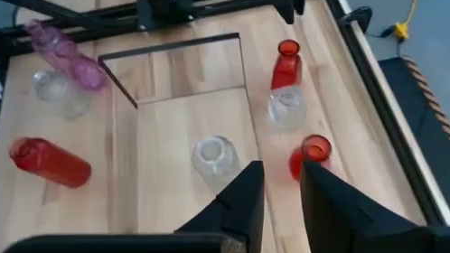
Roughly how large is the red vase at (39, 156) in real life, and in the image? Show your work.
Actual size: about 12.9 cm
Endpoints: (12, 146), (88, 176)
Apparent size = sqrt((88 - 12)^2 + (176 - 146)^2) = 82 px
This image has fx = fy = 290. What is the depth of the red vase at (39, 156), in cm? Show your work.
Distance = focal length * actual size / apparent size = 290 * 12.9 / 82 = 45.6 cm
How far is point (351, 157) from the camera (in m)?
0.516
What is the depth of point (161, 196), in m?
0.457
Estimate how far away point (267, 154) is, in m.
0.525
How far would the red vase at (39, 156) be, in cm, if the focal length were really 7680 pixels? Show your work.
Distance = focal length * actual size / apparent size = 7680 * 12.9 / 82 = 1208.2 cm
